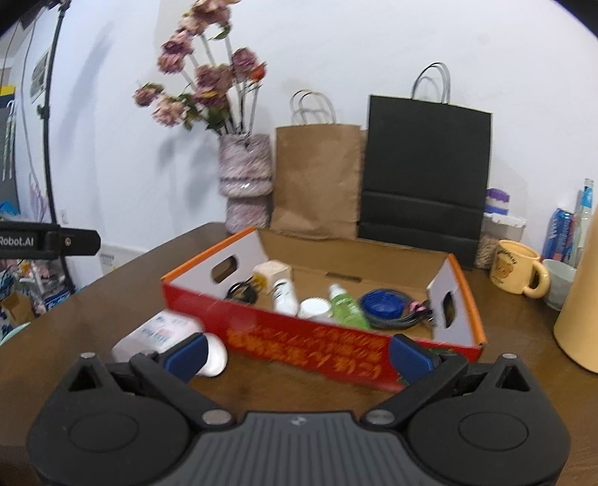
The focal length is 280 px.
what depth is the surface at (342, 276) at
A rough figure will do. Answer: 45 centimetres
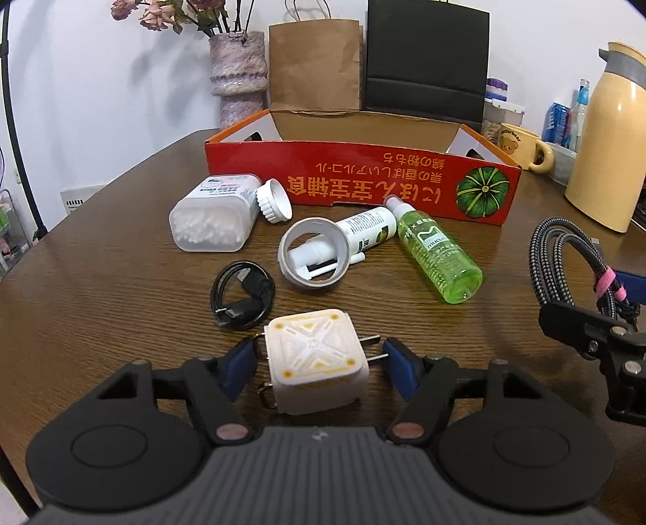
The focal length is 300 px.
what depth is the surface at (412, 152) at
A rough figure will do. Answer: 25 centimetres
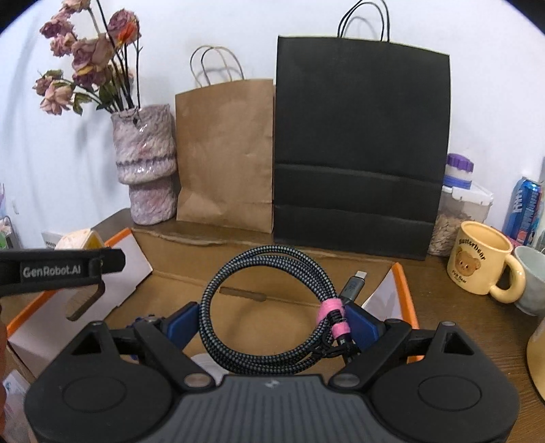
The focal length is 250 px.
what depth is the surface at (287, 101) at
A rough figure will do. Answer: 31 centimetres
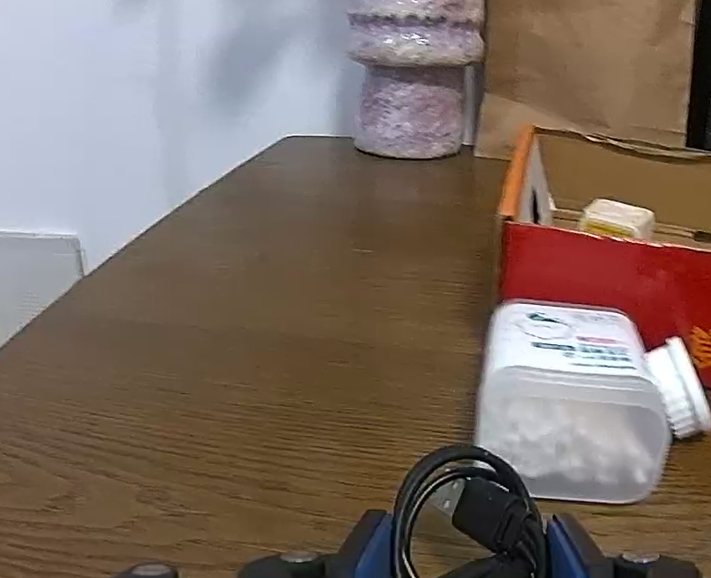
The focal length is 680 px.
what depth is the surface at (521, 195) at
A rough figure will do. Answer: 33 centimetres
